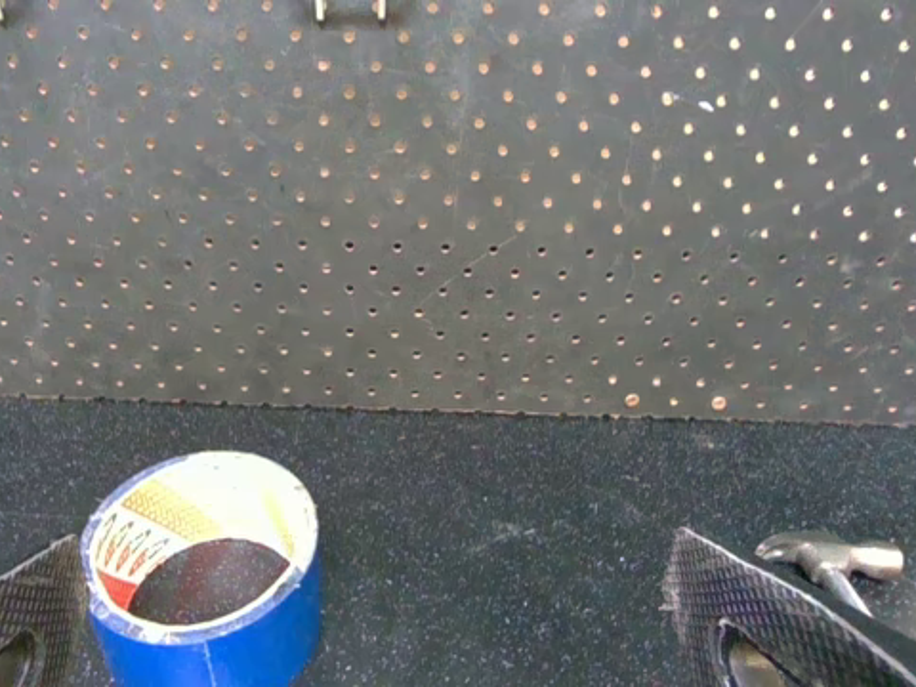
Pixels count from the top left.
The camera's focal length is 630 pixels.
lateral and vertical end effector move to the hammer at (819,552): 19.2cm to the right, then 13.3cm down
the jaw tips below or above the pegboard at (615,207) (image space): below
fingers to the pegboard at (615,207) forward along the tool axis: 24.4cm
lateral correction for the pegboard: 11.7cm to the right
